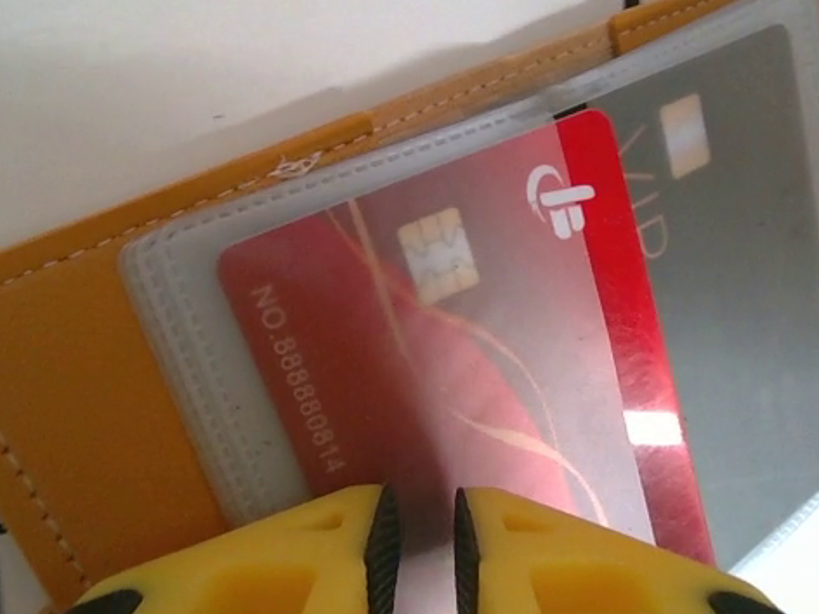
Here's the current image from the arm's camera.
In the end effector's own frame, reaching the thin red plastic credit card located at (434, 351) takes a move of 0.1 inches to the right, 0.9 inches up and 0.3 inches forward.
